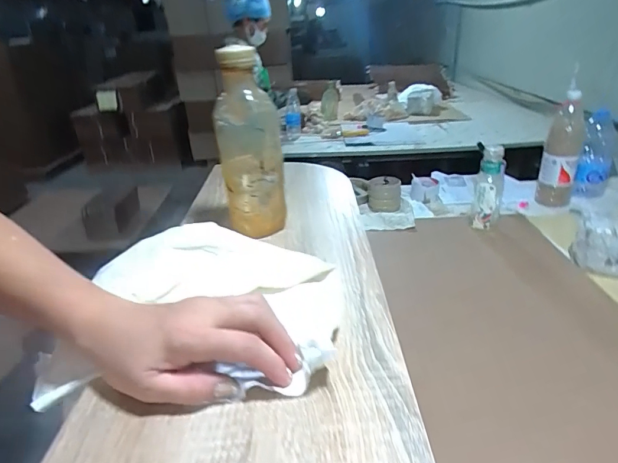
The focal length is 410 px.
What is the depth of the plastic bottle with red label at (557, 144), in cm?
112.7
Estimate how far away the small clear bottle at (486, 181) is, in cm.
101.0
